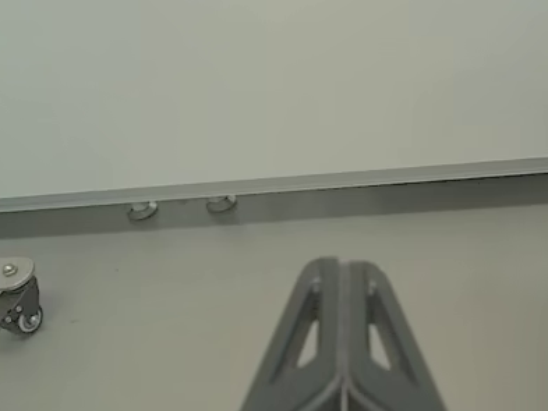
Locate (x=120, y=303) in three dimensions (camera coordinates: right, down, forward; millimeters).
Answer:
(-169, 110, 771)

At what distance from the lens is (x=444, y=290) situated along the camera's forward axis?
0.68 metres

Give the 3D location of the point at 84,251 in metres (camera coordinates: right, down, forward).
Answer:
(-0.232, 0.058, 0.859)

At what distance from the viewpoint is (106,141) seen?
761mm

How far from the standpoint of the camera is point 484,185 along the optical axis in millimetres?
793

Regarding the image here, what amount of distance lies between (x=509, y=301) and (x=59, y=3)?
519 millimetres

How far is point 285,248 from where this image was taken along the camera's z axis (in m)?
0.78

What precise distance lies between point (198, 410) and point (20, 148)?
0.36m

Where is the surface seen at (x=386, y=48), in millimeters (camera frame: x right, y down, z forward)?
(108, -149, 645)

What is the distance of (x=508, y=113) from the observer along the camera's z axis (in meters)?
0.67

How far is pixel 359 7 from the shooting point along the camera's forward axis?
624 mm

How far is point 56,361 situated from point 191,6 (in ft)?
1.27

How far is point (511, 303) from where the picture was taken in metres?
0.65

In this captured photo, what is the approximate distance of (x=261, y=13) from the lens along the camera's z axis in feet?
2.10

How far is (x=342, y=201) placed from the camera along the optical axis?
32.55 inches

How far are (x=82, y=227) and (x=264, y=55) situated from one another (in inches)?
14.65
